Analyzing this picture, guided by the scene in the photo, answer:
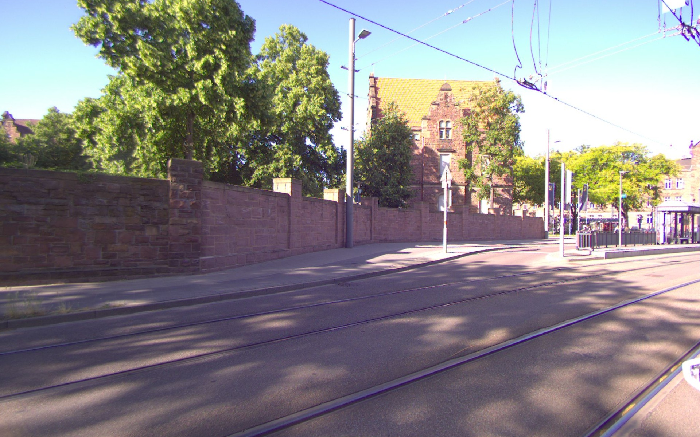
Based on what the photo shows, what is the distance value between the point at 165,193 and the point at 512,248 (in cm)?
1765

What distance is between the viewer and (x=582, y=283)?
30.2ft

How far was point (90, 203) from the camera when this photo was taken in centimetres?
795

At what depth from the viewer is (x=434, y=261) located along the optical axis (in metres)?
13.6

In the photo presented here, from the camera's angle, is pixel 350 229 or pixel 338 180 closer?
pixel 350 229

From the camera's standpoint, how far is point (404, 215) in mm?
23373

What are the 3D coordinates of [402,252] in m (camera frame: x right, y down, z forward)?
(2.10, 1.26, 15.07)

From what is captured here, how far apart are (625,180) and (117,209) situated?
182ft

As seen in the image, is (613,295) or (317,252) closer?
(613,295)

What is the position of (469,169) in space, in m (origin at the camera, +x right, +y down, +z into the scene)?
(12.77, -5.43, 39.40)

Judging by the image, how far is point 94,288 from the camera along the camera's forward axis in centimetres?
697

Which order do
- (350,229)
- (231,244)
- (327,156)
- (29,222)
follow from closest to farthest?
(29,222) → (231,244) → (350,229) → (327,156)

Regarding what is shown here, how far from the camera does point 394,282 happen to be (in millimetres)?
8922

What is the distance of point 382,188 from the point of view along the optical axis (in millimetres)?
25202

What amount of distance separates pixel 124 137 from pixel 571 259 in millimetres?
19088

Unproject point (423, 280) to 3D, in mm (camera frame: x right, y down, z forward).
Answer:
(1812, 1460, 9229)

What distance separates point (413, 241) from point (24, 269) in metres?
18.0

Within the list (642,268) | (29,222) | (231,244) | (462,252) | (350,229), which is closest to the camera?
(29,222)

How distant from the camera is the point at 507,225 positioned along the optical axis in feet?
106

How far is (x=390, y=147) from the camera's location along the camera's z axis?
26.2m

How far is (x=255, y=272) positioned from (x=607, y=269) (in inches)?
453

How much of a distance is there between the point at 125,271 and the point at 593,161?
62960 mm
